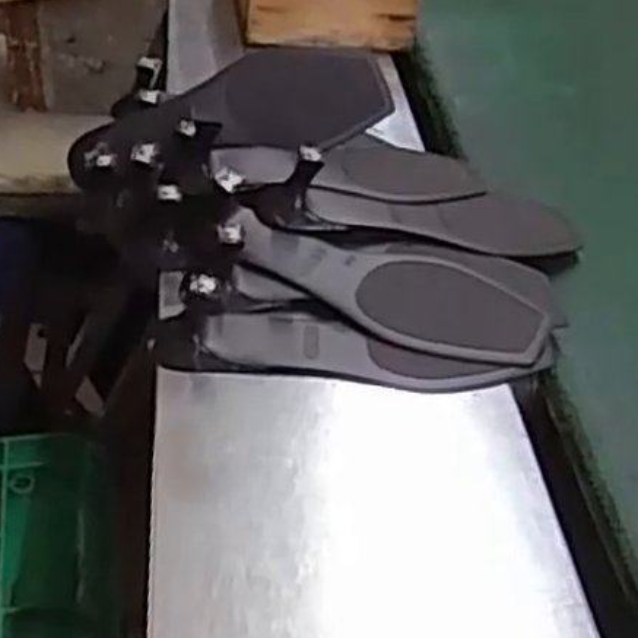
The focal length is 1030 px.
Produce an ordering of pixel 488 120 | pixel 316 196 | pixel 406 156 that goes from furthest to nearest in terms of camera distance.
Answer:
pixel 488 120
pixel 406 156
pixel 316 196

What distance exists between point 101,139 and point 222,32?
0.32 meters

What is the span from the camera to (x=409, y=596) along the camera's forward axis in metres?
0.47

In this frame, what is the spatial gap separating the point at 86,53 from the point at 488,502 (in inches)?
25.73

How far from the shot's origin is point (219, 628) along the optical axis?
45.1 cm

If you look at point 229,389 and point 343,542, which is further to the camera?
point 229,389

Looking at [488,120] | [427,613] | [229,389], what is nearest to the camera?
[427,613]

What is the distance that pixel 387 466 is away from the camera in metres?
0.52

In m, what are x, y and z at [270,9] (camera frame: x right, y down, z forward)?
(-0.042, -0.269, 0.874)

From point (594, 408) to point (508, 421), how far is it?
0.238 feet

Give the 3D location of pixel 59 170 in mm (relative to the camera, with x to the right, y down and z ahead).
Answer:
(-239, -137, 928)

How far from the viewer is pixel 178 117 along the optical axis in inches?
27.39

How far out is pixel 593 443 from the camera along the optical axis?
1.932 ft

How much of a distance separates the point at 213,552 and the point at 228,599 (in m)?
0.03

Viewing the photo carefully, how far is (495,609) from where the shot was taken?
463 mm

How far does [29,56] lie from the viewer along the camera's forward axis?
0.97m

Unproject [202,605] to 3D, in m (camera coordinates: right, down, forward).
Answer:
(-0.052, 0.125, 0.459)

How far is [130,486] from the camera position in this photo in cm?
79.8

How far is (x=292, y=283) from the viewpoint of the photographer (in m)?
0.61

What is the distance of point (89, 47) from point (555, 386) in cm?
59.3

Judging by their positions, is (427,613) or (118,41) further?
(118,41)

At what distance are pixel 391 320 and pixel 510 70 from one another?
1.375ft

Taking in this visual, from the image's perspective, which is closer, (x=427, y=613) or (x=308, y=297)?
(x=427, y=613)
